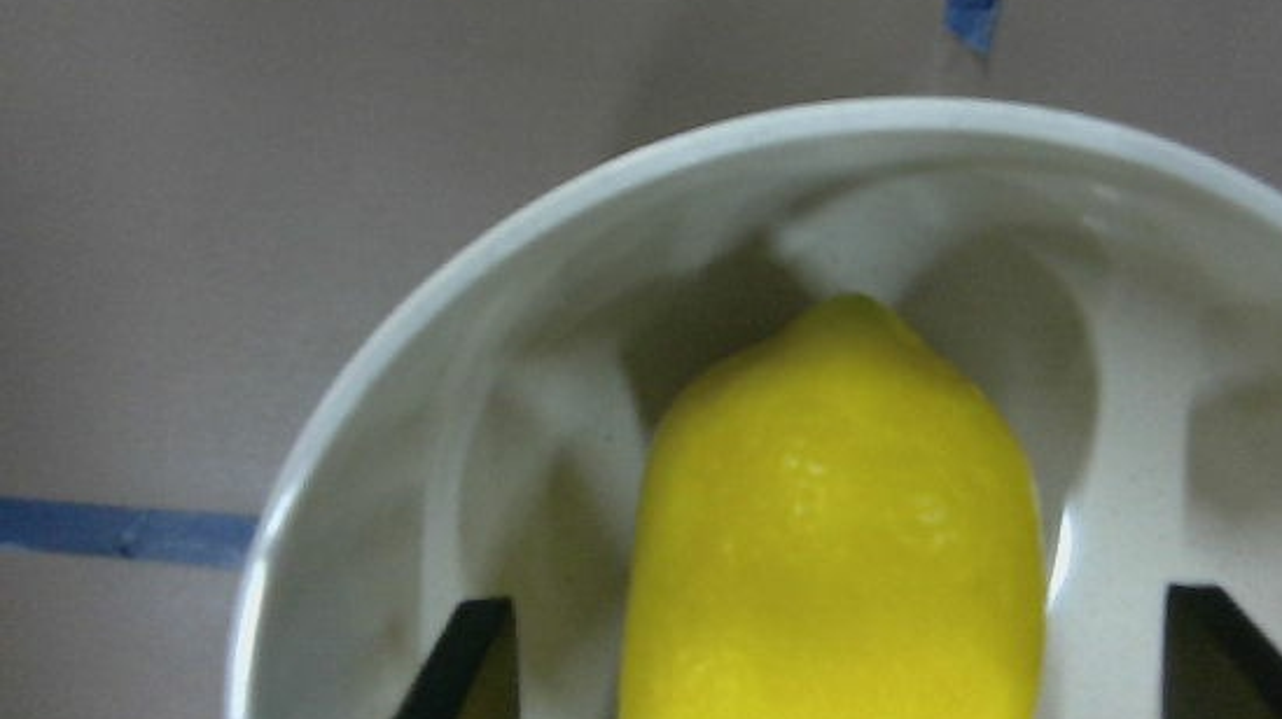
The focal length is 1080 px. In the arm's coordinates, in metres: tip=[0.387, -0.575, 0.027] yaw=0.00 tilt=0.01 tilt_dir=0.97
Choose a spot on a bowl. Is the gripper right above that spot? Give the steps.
Bowl: at (1238, 407)
Going straight down, the gripper lands at: (832, 620)
Error right in the image: about 0.072 m
Error up in the image: about 0.024 m
Image right, in the arm's axes = (cos(yaw), sin(yaw)) = (cos(0.00), sin(0.00)) = (1.000, 0.000)
Image up, in the arm's axes = (-sin(yaw), cos(yaw)) = (0.000, 1.000)
Move = error right * image right + error up * image up = 0.072 * (1.000, 0.000) + 0.024 * (0.000, 1.000) = (0.072, 0.024) m
Goal = tip + move = (0.387, -0.575) + (0.072, 0.024) = (0.459, -0.551) m
Length of the move = sqrt(0.072^2 + 0.024^2) = 0.076 m
Lined up (within 0.02 m)? 0.076 >= 0.02, so no
